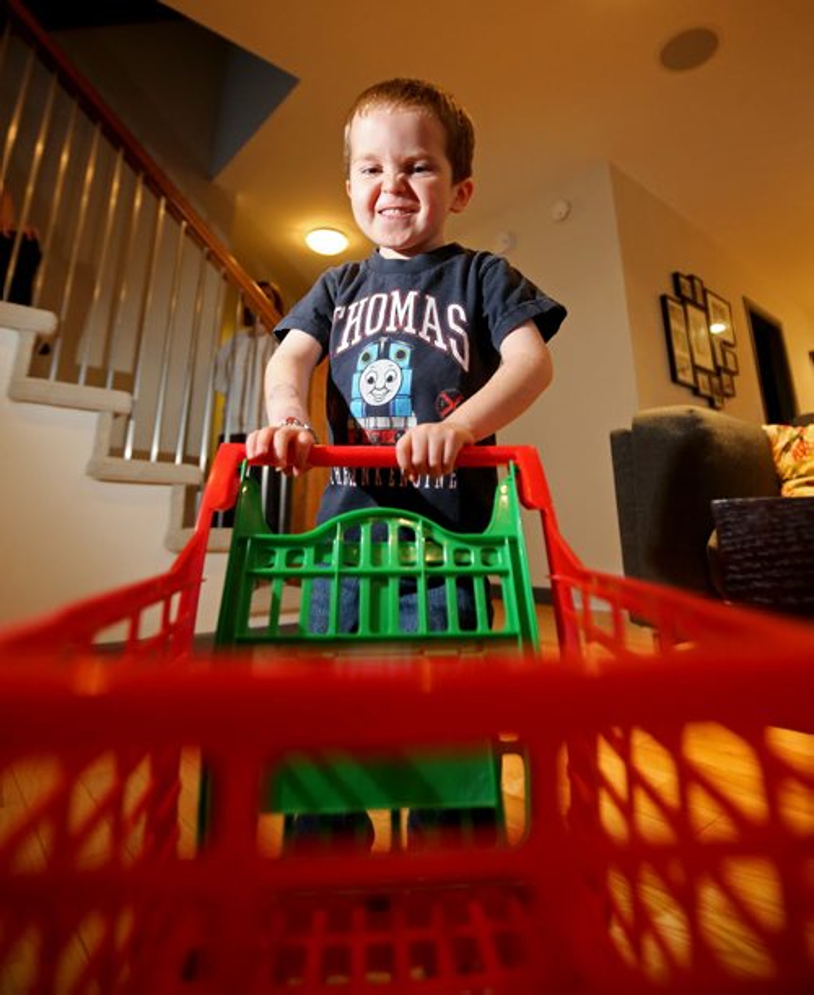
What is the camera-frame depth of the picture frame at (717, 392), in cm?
285.6
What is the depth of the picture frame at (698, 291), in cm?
285.9
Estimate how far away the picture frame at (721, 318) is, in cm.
304.1
